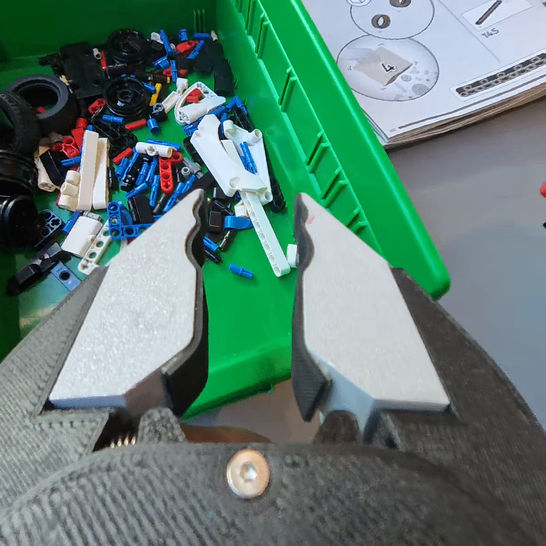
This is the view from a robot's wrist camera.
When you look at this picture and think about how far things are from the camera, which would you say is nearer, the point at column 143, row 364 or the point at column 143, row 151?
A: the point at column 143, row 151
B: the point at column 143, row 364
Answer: B
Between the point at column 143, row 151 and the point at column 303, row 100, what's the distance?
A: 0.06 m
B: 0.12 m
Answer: B
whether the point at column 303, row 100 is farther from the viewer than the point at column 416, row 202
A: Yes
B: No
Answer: B
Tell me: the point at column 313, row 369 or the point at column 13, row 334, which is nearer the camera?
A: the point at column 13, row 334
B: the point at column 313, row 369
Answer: B
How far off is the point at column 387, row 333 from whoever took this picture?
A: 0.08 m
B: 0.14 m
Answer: A
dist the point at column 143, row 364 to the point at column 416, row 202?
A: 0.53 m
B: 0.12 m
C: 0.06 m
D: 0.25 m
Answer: D
